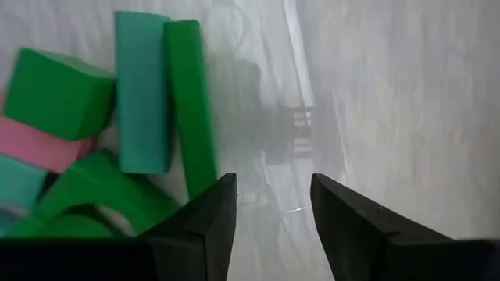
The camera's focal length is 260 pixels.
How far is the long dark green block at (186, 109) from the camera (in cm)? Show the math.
Actual span ≈ 1.5 cm
Opposite edges: (174, 111), (208, 107)
Span in the image = √((208 - 174)² + (111 - 107)²) = 34 px
Distance from the camera = focal length · actual span / span in the image = 260 · 1.5 / 34 = 11.5 cm
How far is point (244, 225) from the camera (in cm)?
15.7
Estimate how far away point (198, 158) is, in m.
0.12
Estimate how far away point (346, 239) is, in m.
0.08
